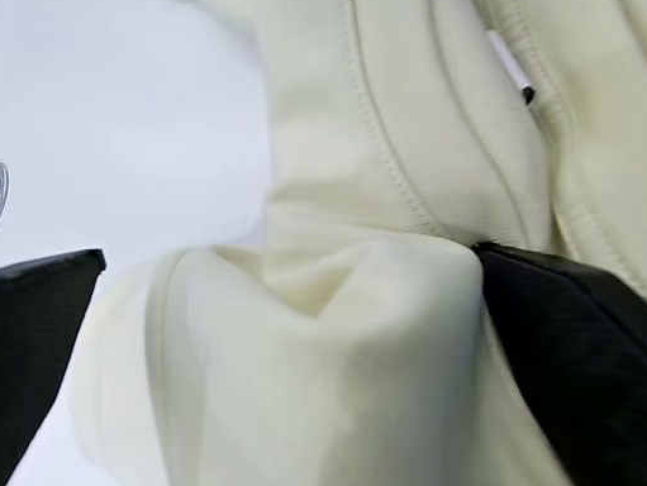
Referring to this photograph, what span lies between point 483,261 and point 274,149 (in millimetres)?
59

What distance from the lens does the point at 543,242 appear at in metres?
0.085

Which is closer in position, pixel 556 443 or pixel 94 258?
pixel 556 443

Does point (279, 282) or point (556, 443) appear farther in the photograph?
point (279, 282)

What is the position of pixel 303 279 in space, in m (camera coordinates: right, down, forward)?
(-0.005, 0.009, 0.090)

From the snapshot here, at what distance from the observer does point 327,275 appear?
0.087 meters

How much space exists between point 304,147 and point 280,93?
17mm

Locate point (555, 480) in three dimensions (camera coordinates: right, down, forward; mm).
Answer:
(41, 42, 67)

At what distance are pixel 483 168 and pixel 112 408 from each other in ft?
0.399

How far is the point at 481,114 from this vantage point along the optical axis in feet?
0.285

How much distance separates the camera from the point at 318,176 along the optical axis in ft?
0.316

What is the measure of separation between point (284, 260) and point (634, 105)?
82 millimetres

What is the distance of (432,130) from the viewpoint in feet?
0.287

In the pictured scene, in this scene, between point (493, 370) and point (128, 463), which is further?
point (128, 463)

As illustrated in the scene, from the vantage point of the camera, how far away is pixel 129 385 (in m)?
0.111

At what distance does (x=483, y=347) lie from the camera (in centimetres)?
8.0

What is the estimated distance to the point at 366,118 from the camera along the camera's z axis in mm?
92

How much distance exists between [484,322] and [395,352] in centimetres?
2.5

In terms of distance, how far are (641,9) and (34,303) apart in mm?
137

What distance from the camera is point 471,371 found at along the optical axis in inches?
3.04

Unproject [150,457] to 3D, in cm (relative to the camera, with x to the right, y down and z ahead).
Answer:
(-4.8, 5.9, 10.4)
